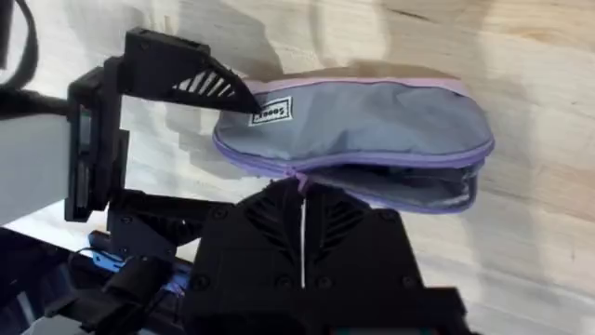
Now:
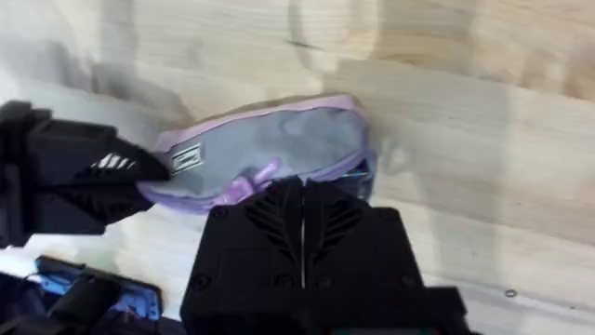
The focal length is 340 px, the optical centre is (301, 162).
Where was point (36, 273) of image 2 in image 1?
[88, 247]
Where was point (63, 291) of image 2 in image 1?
[116, 268]
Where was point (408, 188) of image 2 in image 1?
[507, 180]
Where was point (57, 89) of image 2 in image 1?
hidden
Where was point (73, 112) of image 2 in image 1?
hidden
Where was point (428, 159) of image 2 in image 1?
[536, 149]
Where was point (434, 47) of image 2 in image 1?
[570, 19]
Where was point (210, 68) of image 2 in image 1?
[300, 38]
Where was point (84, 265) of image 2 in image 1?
hidden
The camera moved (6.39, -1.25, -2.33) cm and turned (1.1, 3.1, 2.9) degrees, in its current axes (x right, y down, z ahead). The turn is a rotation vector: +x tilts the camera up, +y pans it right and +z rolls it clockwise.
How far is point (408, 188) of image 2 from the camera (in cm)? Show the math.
In image 1: (507, 180)
Lens distortion: small
Corrected for the turn = (507, 180) rotated by (-1.1, -3.1, -2.9) degrees = (484, 176)
Parallax in x = 484 - 408 = 76 px
Pixels from centre = 484 - 301 = 183 px
Depth = (focal length · move right - pixels from centre · move ahead) / parallax = (340 · 6.39 - 183 · (-2.33)) / 76 = (2172.6 - (-426.39)) / 76 = 2598.99 / 76 = 34.2 cm
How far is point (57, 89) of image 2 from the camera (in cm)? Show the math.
In image 1: hidden, so can't triangulate
Depth ≈ 36.9 cm
